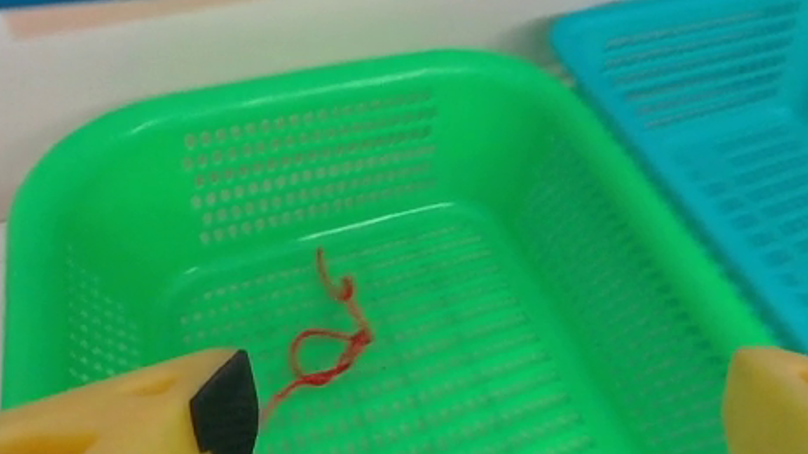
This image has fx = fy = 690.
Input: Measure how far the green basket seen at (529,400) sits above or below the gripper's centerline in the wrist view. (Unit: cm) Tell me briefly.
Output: Target offset 19.2 centimetres down.
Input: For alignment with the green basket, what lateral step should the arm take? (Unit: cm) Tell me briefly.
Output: It comes to 2.3 centimetres right.
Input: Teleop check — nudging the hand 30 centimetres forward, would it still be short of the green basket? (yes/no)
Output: No.
